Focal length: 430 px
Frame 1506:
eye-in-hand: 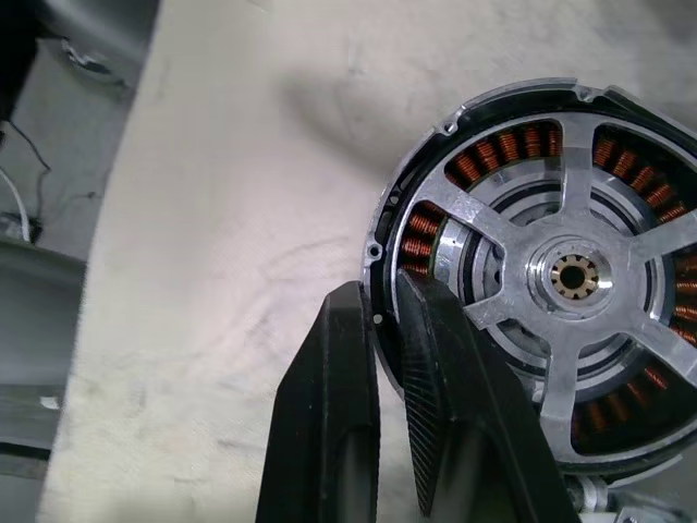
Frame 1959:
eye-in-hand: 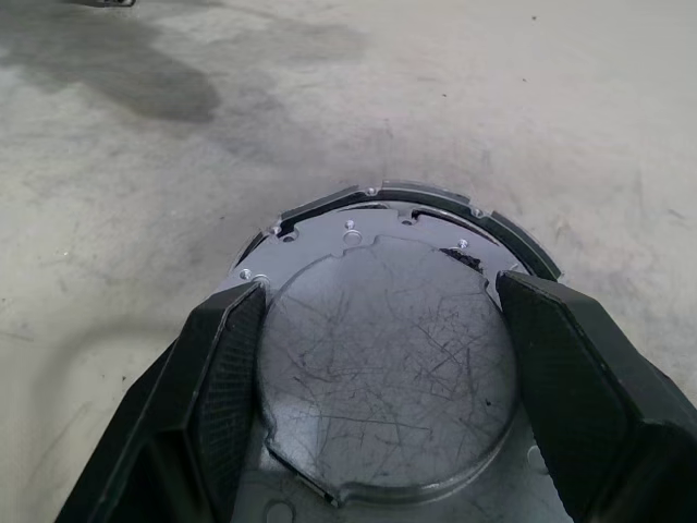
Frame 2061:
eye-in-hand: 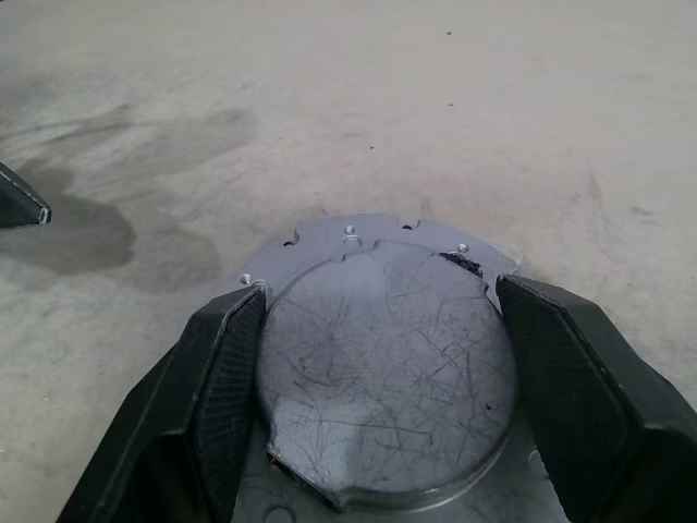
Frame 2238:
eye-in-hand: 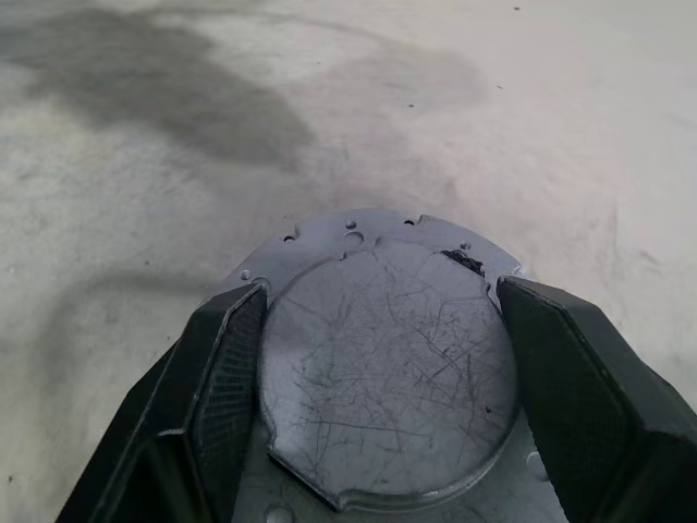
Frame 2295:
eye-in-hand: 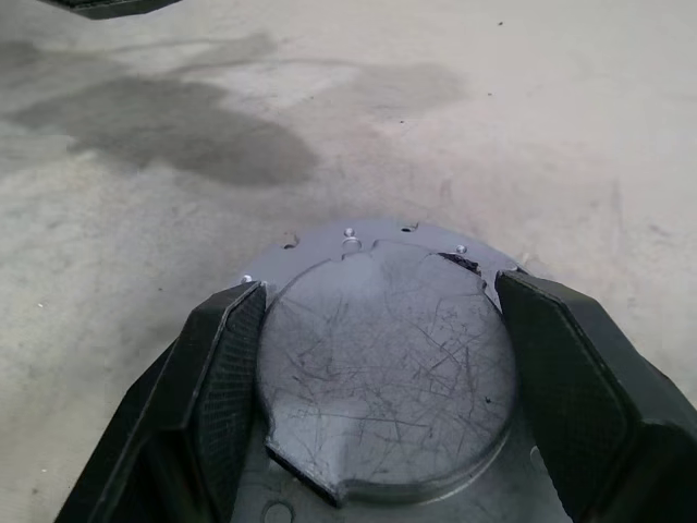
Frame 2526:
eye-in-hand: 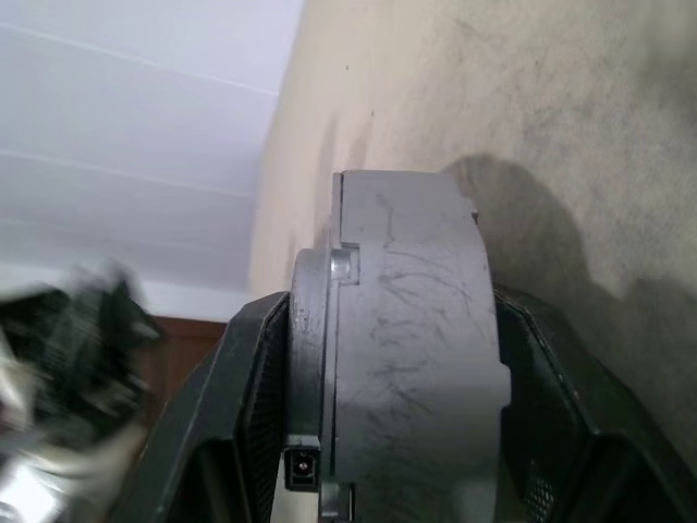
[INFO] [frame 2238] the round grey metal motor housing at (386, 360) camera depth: 9.2 cm
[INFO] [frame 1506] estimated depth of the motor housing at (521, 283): 10.2 cm
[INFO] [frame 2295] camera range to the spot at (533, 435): 8.6 cm
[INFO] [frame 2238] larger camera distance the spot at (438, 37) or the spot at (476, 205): The spot at (438, 37)
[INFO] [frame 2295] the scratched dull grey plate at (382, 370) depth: 8.9 cm
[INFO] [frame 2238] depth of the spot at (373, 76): 17.8 cm
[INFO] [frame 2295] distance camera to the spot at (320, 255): 11.5 cm
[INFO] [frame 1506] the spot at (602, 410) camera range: 11.1 cm
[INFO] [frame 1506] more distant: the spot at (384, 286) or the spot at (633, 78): The spot at (633, 78)
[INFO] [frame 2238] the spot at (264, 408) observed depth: 8.6 cm
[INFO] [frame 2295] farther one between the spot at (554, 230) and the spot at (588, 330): The spot at (554, 230)
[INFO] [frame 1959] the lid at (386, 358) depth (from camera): 9.1 cm
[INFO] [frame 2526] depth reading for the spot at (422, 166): 15.4 cm
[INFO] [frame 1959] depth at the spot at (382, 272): 10.4 cm
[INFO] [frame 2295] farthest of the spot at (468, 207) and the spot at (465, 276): The spot at (468, 207)
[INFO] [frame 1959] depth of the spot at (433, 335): 9.4 cm
